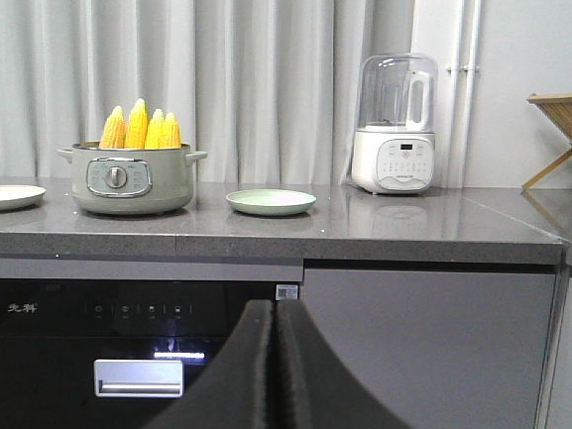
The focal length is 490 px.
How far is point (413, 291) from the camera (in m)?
0.893
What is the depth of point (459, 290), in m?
0.894
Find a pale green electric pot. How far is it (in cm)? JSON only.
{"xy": [129, 179], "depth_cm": 91.8}
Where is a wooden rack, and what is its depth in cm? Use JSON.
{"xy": [566, 120], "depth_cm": 132.5}
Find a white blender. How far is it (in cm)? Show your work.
Location: (393, 124)
Endpoints: (390, 194), (393, 55)
Span in pixels = √((393 - 390)² + (194 - 55)²) = 139 px
True span ≈ 36.1 cm
Depth = focal length × true span / span in pixels = 490 × 36.1 / 139 = 127.3 cm
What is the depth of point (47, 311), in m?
0.889
